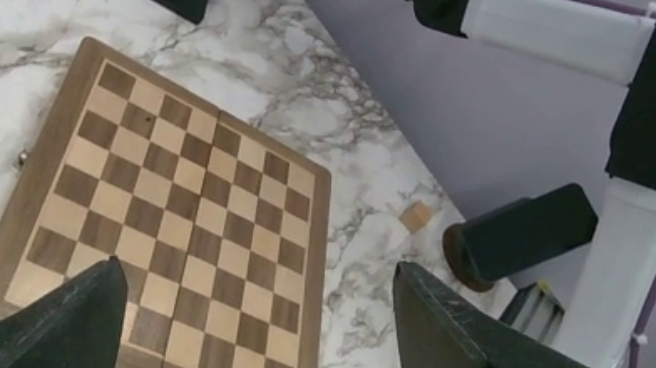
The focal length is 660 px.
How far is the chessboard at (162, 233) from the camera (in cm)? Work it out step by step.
Actual size ≈ 28.4 cm
Endpoints: (19, 180), (322, 293)
Size in the image = √((322 − 19)² + (293 − 180)²) = 323 px
Depth = focal length × actual size / size in the image = 660 × 28.4 / 323 = 58.0 cm
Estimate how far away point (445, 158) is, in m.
0.905
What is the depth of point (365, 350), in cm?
65.3
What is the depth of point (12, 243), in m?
0.462
